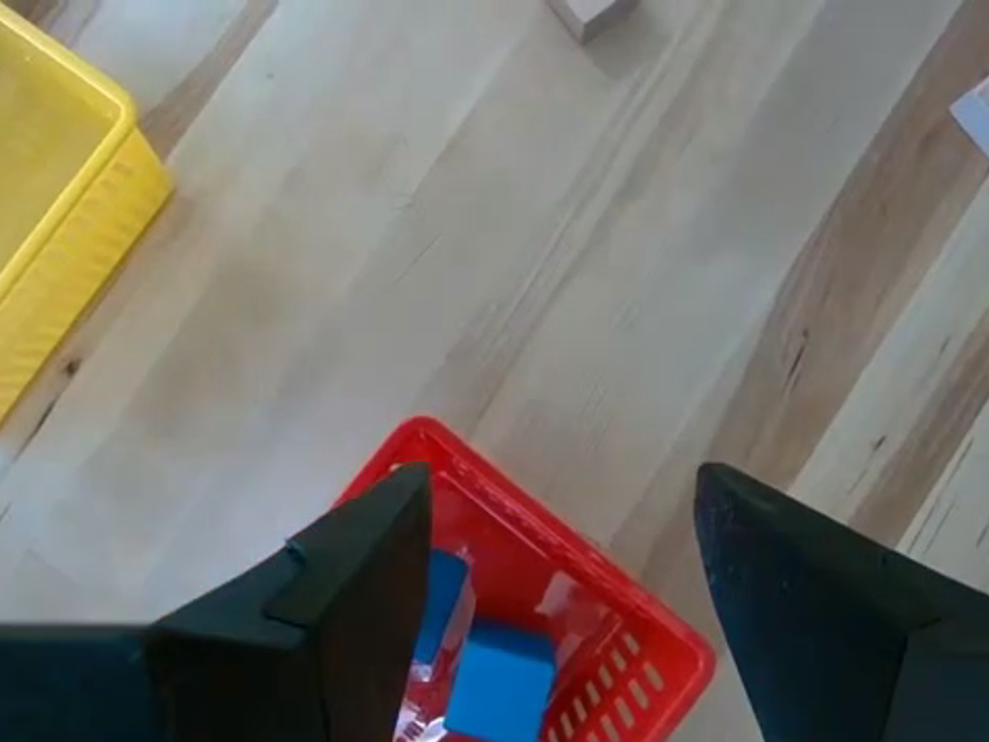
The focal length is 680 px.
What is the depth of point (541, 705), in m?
0.215
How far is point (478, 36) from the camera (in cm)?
26.5
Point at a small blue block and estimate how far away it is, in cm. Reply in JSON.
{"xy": [505, 668], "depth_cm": 21.6}
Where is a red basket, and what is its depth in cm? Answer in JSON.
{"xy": [636, 661], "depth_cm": 22.1}
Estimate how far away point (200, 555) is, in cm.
25.4
